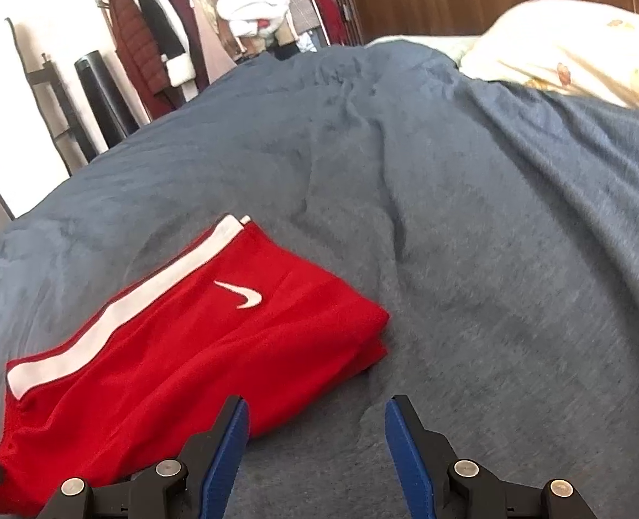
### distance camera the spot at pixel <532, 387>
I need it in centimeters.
about 12 centimeters

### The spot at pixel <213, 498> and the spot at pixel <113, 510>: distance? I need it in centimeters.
about 3 centimeters

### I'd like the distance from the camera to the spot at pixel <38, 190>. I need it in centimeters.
about 143 centimeters

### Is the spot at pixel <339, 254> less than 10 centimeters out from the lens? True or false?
false

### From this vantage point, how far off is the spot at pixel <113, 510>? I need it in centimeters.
about 5 centimeters

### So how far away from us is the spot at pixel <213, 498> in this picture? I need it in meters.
about 0.06 meters

